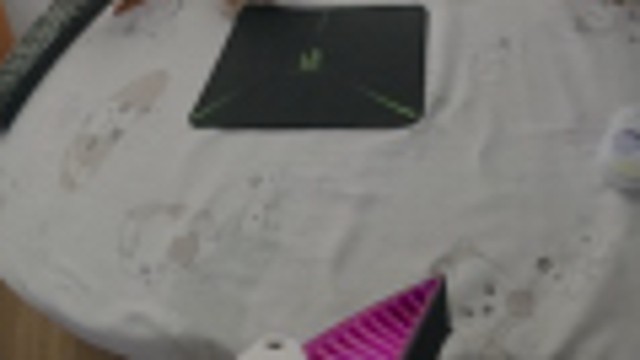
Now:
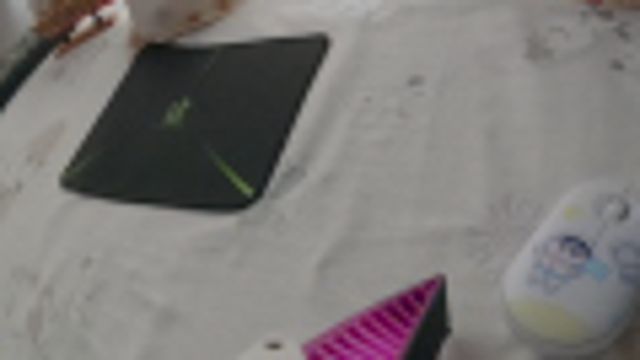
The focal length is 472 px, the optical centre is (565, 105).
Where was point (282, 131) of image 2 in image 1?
[419, 73]
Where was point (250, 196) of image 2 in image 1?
[412, 116]
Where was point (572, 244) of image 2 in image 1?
[632, 134]
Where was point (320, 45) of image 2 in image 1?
[419, 13]
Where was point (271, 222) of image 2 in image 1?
[435, 132]
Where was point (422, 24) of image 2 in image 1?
[494, 1]
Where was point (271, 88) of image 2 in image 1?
[395, 43]
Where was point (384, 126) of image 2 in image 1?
[494, 71]
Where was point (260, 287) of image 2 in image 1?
[442, 169]
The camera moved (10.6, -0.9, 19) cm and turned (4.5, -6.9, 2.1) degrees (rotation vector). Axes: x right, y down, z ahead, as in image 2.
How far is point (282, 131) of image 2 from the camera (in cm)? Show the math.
Same point in image 1: (419, 73)
Lens distortion: too large to triangulate
Depth by eye ~ 28.6 cm
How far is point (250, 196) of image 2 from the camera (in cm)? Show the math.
Same point in image 1: (412, 116)
Lens distortion: too large to triangulate
Depth by eye ~ 23.8 cm
